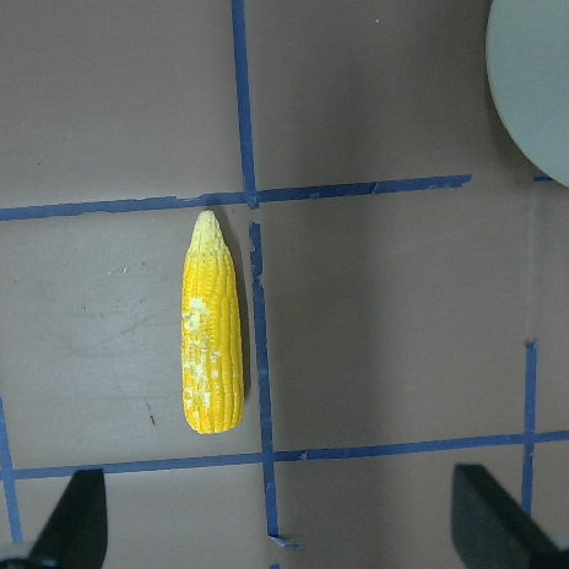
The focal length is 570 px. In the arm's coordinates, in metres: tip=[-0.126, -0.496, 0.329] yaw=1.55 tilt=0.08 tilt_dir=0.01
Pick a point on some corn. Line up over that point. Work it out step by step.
Corn: at (211, 355)
Going straight down, the gripper lands at: (243, 269)
Gap right in the image ~ -0.028 m
Gap up in the image ~ -0.064 m
Image right, in the arm's axes = (cos(yaw), sin(yaw)) = (cos(1.55), sin(1.55)) = (0.021, 1.000)
Image up, in the arm's axes = (-sin(yaw), cos(yaw)) = (-1.000, 0.021)
Move = gap right * image right + gap up * image up = -0.028 * (0.021, 1.000) + (-0.064) * (-1.000, 0.021) = (0.063, -0.029) m
Target = tip + move = (-0.126, -0.496) + (0.063, -0.029) = (-0.063, -0.525) m
Distance to move = sqrt(0.063**2 + (-0.029)**2) = 0.069 m
Lined up before the move (within 0.02 m)? 0.069 >= 0.02, so no
